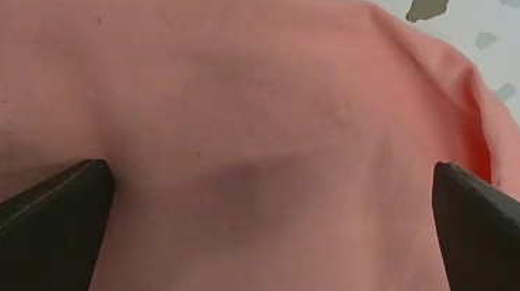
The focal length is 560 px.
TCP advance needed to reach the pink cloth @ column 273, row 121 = 0.9 in
